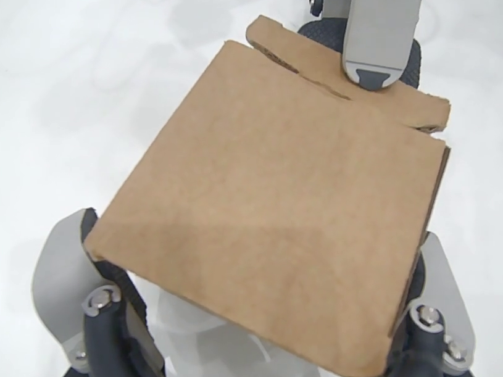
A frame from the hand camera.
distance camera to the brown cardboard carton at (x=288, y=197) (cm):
8.2
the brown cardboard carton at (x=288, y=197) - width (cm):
8.5
